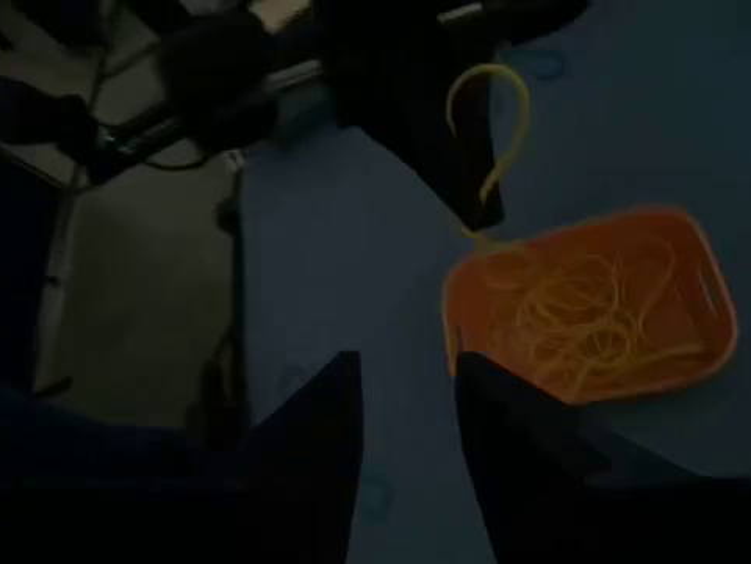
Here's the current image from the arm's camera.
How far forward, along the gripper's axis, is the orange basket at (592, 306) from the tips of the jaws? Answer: 8 in.
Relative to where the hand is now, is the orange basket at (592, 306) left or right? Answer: Right.
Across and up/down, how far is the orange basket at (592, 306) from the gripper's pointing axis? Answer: Right by 5 in, then down by 3 in.
